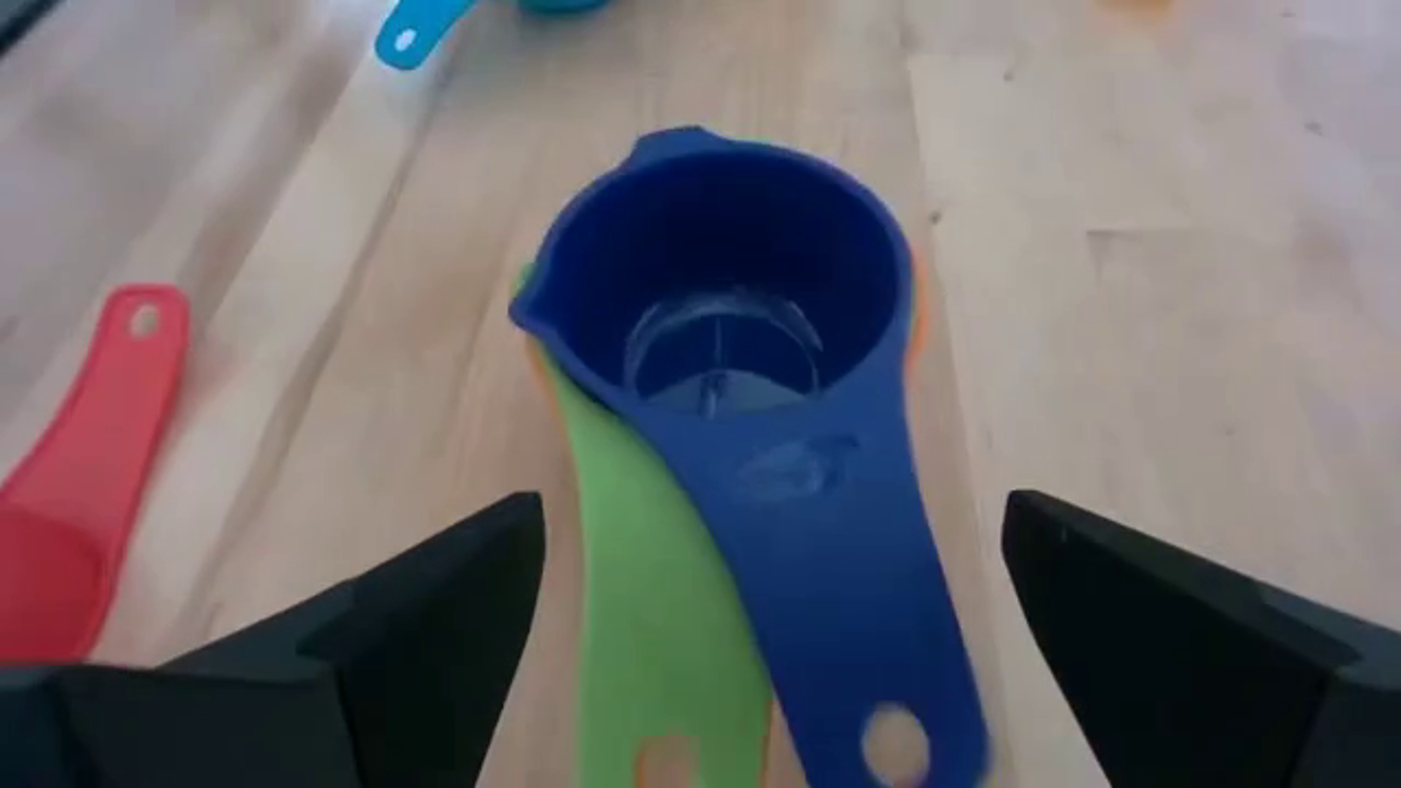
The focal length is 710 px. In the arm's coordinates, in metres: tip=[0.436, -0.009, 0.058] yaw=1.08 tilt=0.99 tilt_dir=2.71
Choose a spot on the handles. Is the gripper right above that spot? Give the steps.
Handles: at (808, 592)
Going straight down, the gripper lands at: (771, 534)
Offset right in the picture ≈ 0.005 m
Offset up in the picture ≈ -0.009 m
Picture right, in the arm's axes = (cos(yaw), sin(yaw)) = (cos(1.08), sin(1.08)) = (0.471, 0.882)
Picture up, in the arm's axes = (-sin(yaw), cos(yaw)) = (-0.882, 0.471)
Move = offset right × picture right + offset up × picture up = 0.005 × (0.471, 0.882) + (-0.009) × (-0.882, 0.471) = (0.010, 0.000) m
New position = tip + move = (0.436, -0.009) + (0.010, 0.000) = (0.446, -0.009) m
Distance to move = √(0.010² + 0.000²) = 0.010 m
Lined up (within 0.02 m)? 0.010 < 0.02, so yes
